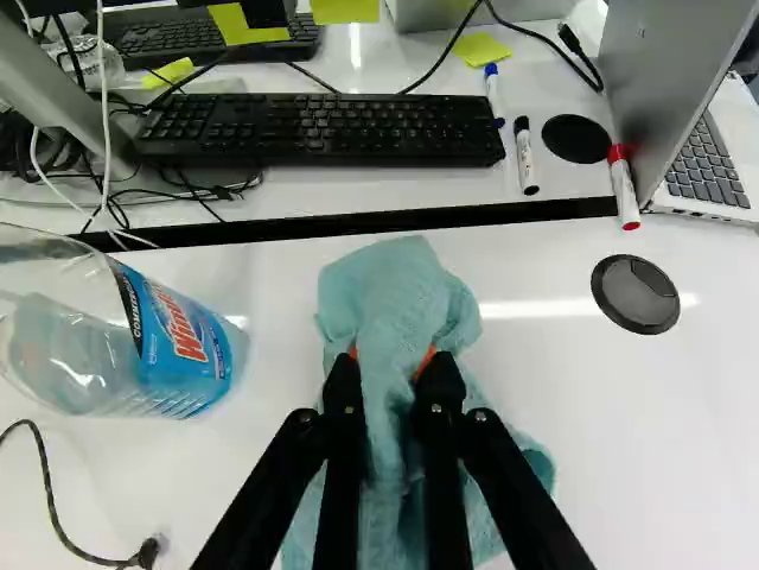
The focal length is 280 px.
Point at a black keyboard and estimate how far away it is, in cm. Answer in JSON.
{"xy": [246, 130], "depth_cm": 33.2}
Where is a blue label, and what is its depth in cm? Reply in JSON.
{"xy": [180, 339], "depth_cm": 20.3}
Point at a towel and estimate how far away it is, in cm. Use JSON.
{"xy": [388, 299], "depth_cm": 13.0}
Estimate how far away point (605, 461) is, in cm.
23.5
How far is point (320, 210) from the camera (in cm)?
33.0
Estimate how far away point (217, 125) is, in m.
0.34
